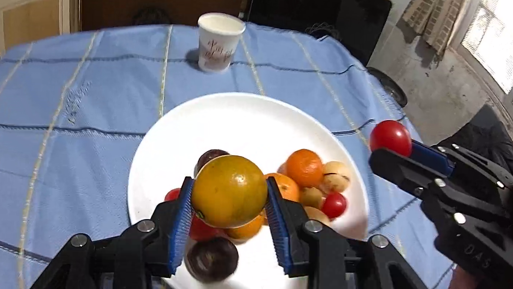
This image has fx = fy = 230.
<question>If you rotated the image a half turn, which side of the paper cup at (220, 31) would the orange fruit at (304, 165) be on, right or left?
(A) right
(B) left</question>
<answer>B</answer>
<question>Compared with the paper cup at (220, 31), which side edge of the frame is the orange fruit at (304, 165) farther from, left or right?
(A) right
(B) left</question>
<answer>B</answer>
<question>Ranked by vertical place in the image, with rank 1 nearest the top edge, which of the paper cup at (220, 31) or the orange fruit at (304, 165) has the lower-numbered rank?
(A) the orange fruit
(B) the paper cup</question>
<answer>B</answer>
